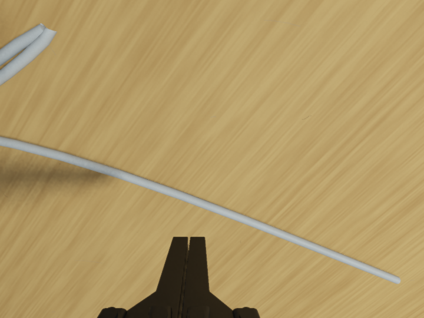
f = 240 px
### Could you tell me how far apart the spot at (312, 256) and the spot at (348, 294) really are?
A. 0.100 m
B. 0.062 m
B

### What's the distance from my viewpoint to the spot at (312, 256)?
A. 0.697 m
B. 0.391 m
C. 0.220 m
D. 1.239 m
C

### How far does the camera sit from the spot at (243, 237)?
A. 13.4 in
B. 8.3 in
B

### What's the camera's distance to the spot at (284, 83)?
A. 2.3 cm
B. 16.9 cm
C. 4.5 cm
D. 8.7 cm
B

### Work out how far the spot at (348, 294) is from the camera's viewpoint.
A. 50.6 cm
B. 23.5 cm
B

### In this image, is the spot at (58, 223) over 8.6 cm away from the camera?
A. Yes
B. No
A

